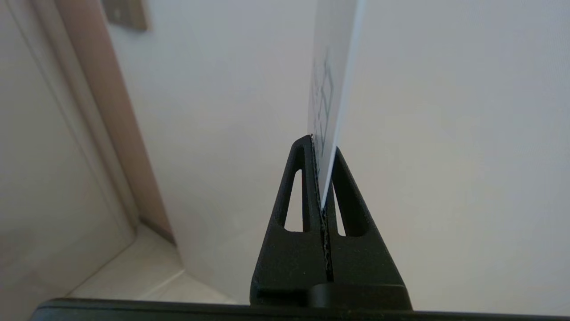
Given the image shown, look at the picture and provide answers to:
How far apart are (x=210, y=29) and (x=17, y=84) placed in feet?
1.973

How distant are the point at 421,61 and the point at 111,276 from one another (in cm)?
116.9

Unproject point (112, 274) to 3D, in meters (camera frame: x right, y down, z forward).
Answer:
(-0.625, 0.402, 1.019)

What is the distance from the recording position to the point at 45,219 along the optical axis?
0.815 m

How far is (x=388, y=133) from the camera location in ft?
1.103

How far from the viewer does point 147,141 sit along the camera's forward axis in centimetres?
65.6

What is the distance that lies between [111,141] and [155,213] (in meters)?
0.311

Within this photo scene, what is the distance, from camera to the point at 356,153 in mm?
374

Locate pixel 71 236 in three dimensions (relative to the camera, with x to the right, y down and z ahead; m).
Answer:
(-0.681, 0.234, 0.897)

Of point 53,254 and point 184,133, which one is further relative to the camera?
point 53,254

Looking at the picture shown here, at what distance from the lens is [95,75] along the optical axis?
757 mm

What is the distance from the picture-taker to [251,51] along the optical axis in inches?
14.67

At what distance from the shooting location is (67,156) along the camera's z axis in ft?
2.654

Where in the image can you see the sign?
(331, 80)

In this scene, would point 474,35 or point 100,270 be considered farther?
point 100,270

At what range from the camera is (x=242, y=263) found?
0.742 metres

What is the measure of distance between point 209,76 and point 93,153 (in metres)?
0.646

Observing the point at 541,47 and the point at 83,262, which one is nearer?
the point at 541,47
